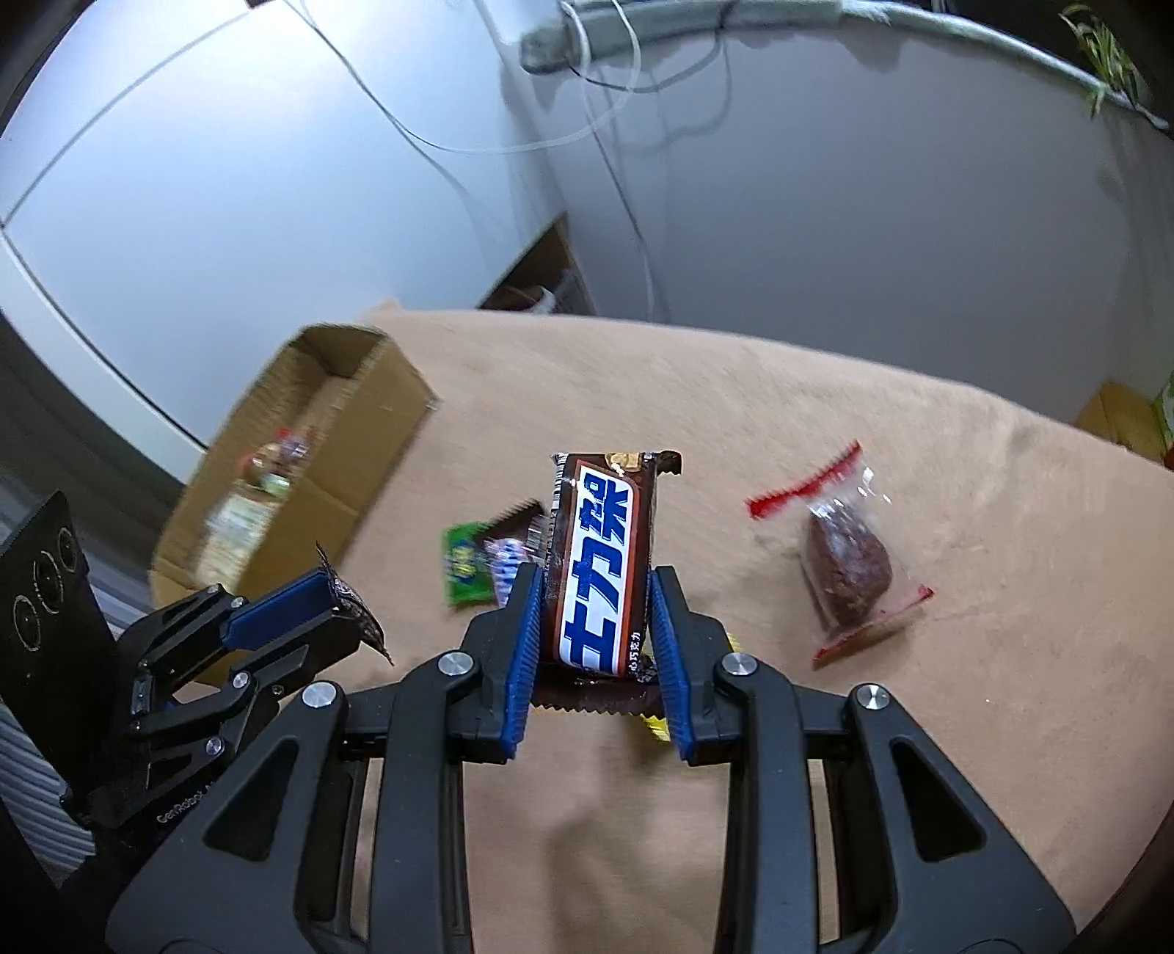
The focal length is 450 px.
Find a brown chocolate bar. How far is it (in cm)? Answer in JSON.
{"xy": [605, 494], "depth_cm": 12.3}
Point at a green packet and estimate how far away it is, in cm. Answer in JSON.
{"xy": [467, 574], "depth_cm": 21.8}
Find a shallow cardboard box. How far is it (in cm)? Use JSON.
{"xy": [340, 379], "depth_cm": 36.1}
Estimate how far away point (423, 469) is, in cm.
27.3
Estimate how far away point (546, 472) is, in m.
0.242
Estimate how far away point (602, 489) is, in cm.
12.4
